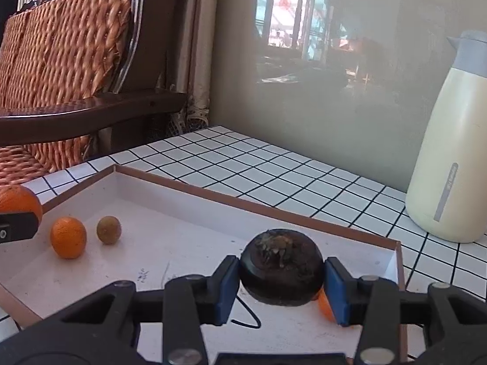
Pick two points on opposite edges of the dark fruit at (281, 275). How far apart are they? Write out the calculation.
Physical span ≈ 3.4 cm
Edge pixels: (279, 304), (285, 229)
Span in pixels = sqrt((285 - 279)^2 + (304 - 229)^2) = 75 px
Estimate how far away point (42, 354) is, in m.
0.05
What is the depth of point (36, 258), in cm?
25.1
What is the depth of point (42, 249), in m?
0.26
